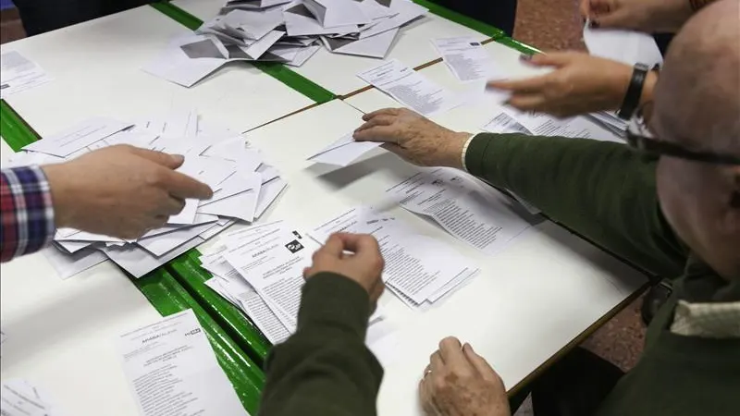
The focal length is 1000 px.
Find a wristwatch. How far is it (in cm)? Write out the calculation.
Location: (634, 91)
Endpoints: (624, 119), (643, 64)
Size in pixels = sqrt((643 - 624)^2 + (119 - 64)^2) = 58 px
True size: about 7.0 cm
Distance from the camera = focal length * true size / size in pixels = 1000 * 7.0 / 58 = 120.7 cm
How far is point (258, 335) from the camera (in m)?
1.11
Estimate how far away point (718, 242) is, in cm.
91.2
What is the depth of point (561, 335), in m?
1.12
